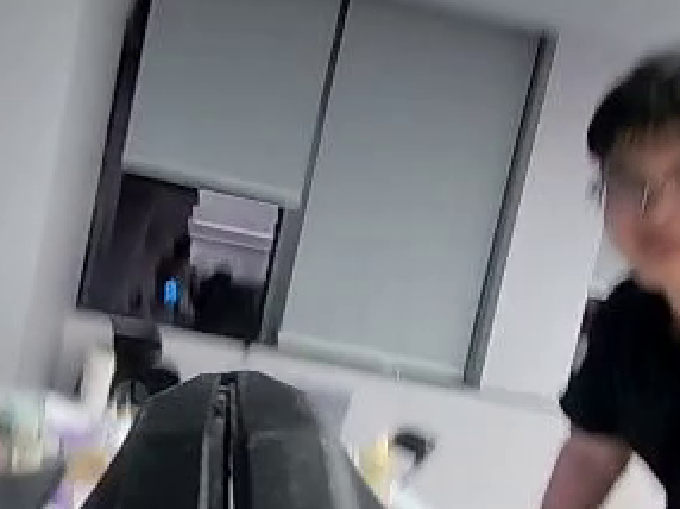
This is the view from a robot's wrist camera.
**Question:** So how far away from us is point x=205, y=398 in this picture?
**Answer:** 0.082 m

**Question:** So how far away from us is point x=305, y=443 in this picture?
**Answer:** 0.073 m

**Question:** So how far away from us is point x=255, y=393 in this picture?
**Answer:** 0.083 m

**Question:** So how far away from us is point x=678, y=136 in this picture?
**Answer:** 0.823 m

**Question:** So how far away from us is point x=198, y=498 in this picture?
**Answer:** 0.065 m

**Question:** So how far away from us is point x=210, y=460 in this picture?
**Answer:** 0.071 m

